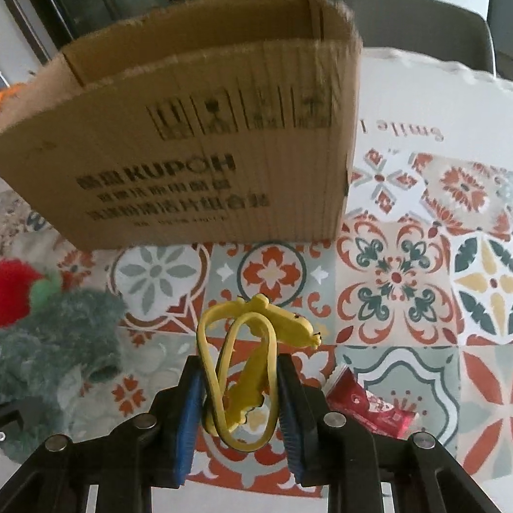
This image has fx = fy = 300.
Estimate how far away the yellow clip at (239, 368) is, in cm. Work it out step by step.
True span ≈ 5.5 cm
Opposite edges: (207, 431), (273, 305)
Span in pixels = √((273 − 207)² + (431 − 305)²) = 142 px
Depth = focal length × true span ÷ span in pixels = 300 × 5.5 ÷ 142 = 11.6 cm
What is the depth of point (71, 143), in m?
0.134
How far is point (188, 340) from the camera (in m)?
0.206
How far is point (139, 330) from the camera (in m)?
0.217
